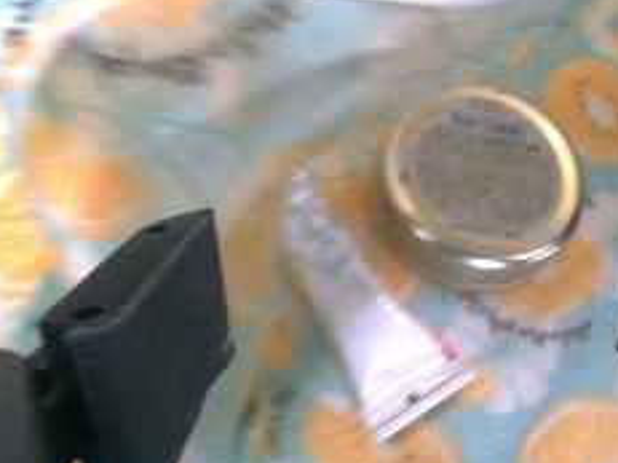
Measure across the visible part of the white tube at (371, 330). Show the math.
Actual span: about 7.7 cm
Opposite edges: (284, 209), (429, 411)
Apparent span = sqrt((429 - 284)^2 + (411 - 209)^2) = 249 px
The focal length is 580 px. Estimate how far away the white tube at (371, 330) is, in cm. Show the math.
Distance = focal length * actual span / apparent span = 580 * 7.7 / 249 = 17.9 cm
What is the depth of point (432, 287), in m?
0.195
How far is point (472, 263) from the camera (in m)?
0.177
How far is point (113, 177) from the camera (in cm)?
17.7
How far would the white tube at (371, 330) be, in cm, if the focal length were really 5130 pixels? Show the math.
Distance = focal length * actual span / apparent span = 5130 * 7.7 / 249 = 158.6 cm
